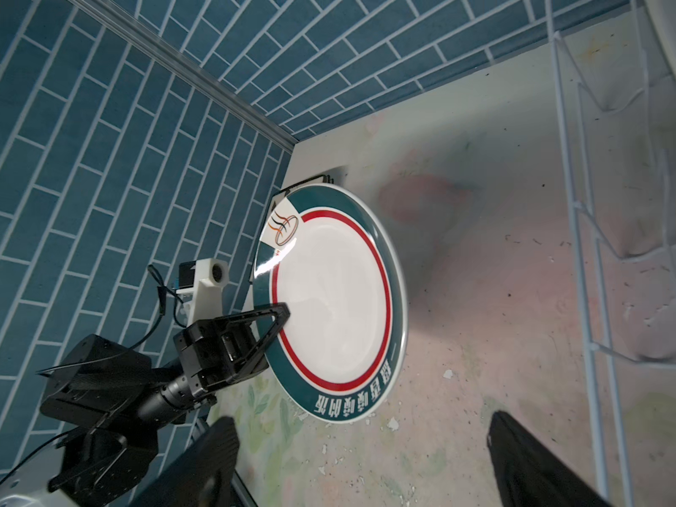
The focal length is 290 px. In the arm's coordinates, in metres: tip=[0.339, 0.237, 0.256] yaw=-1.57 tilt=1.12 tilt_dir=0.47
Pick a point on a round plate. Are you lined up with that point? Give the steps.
Round plate: pixel (327, 268)
Spot straight below the gripper: (544, 423)
Error right in the image ≈ -0.119 m
Error up in the image ≈ 0.124 m
Image right, in the arm's axes = (cos(yaw), sin(yaw)) = (cos(-1.57), sin(-1.57)) = (0.001, -1.000)
Image up, in the arm's axes = (-sin(yaw), cos(yaw)) = (1.000, 0.001)
Move = error right × image right + error up × image up = -0.119 × (0.001, -1.000) + 0.124 × (1.000, 0.001) = (0.124, 0.119) m
Goal = tip + move = (0.339, 0.237) + (0.124, 0.119) = (0.463, 0.356) m
Distance to move = √(0.124² + 0.119²) = 0.172 m
Lined up (within 0.02 m)? 0.172 ≥ 0.02, so no
